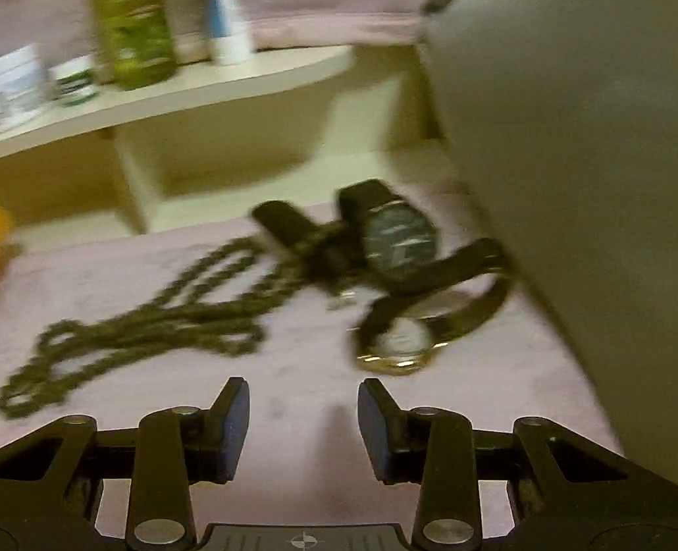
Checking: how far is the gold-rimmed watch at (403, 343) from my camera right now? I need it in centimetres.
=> ~21.4 centimeters.
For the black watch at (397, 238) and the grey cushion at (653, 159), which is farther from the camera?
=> The black watch.
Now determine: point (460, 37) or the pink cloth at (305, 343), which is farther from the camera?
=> Point (460, 37).
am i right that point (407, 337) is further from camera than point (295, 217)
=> No.
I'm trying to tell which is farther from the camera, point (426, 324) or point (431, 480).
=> Point (426, 324).
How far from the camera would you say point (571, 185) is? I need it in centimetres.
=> ~19.1 centimeters.
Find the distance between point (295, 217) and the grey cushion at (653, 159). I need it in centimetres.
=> ~18.2 centimeters.
